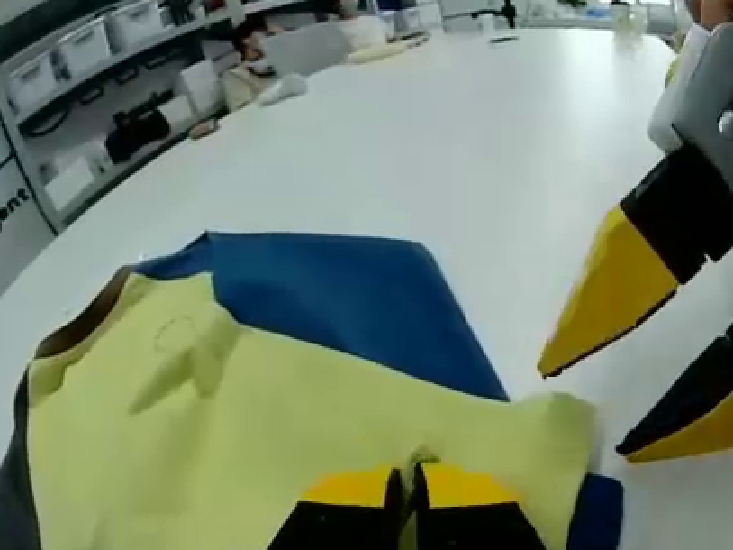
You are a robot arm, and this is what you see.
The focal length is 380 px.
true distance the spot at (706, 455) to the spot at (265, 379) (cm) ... 19
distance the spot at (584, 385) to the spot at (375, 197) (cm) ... 21
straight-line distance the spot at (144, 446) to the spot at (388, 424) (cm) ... 12
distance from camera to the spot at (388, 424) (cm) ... 14
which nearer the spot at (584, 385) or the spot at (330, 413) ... spot at (584, 385)
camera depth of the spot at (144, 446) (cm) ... 15
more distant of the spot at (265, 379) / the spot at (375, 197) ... spot at (375, 197)
